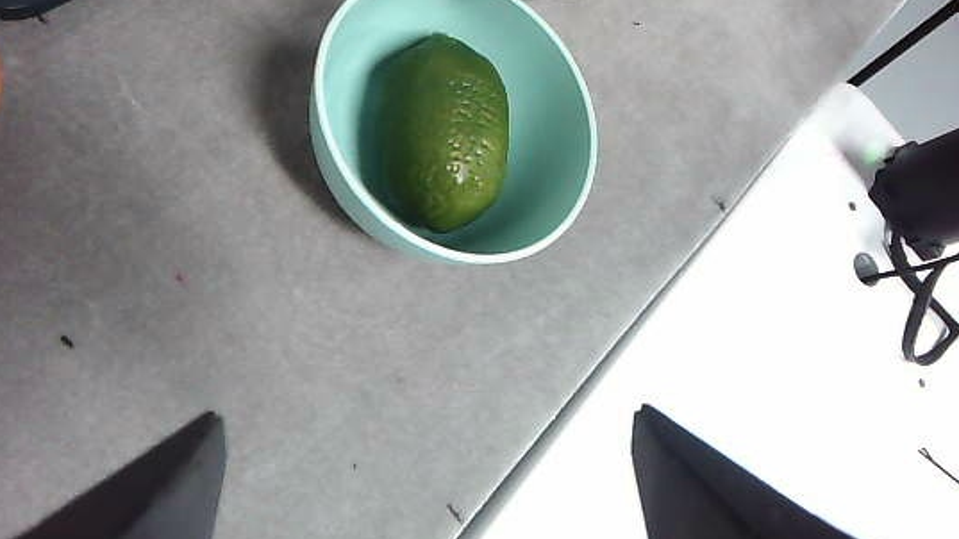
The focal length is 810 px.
Should the end effector go left or right so it's aligned with the bowl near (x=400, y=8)?
(A) right
(B) left

(B) left

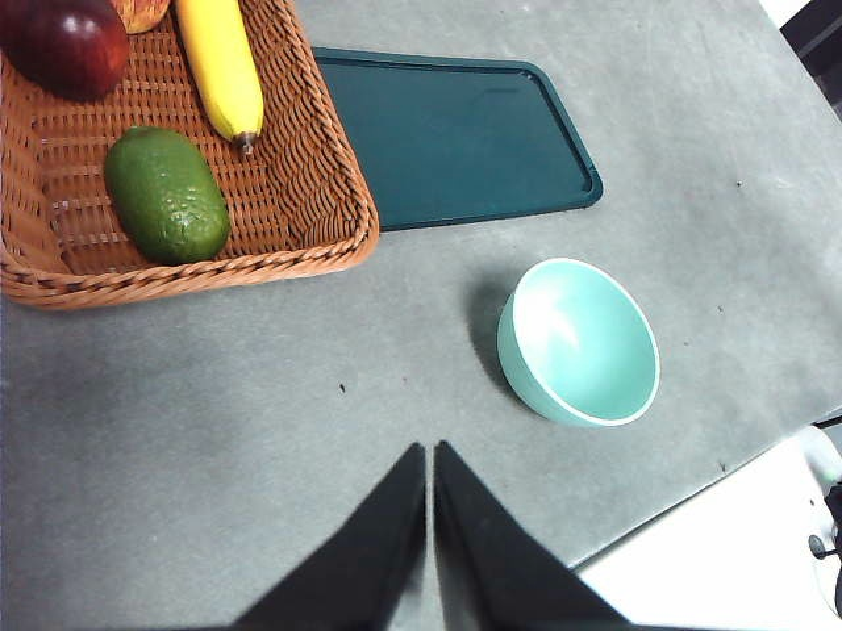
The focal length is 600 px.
Should the end effector go left or right so it's aligned with the bowl near (x=576, y=349)?
(A) left
(B) right

(B) right

